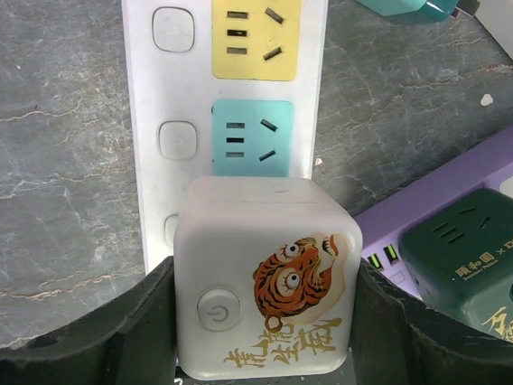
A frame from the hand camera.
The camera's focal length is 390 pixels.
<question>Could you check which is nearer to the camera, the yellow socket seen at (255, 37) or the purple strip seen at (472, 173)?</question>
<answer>Going with the yellow socket.</answer>
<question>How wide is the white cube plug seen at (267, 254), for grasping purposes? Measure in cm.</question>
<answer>Best guess: 5.4 centimetres.</answer>
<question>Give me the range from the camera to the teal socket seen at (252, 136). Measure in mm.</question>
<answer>Around 168 millimetres.</answer>
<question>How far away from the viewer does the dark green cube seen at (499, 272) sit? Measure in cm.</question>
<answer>15.0 centimetres or so.</answer>
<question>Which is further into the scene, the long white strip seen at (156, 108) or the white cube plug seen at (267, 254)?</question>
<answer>It's the long white strip.</answer>
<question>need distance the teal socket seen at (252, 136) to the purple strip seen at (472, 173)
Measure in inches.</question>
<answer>The distance is about 4.7 inches.</answer>
